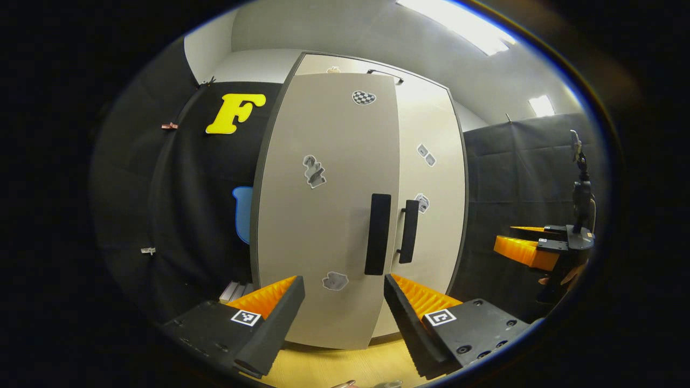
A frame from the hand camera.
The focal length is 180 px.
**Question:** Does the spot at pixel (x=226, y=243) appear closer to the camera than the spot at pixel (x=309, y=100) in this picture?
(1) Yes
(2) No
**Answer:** 2

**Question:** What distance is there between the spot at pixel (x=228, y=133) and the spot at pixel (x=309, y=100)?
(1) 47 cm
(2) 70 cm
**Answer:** 2

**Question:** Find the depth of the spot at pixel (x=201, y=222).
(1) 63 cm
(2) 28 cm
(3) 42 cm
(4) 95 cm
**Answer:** 1

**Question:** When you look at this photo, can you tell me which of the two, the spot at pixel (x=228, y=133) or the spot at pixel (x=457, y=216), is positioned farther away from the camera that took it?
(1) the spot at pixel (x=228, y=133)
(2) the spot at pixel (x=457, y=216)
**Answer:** 1

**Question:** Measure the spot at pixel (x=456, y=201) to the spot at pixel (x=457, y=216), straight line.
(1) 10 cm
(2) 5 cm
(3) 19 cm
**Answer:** 2

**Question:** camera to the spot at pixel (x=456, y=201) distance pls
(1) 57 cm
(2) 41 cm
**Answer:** 2

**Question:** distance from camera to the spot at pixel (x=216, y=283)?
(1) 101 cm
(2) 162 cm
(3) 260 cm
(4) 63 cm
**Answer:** 4

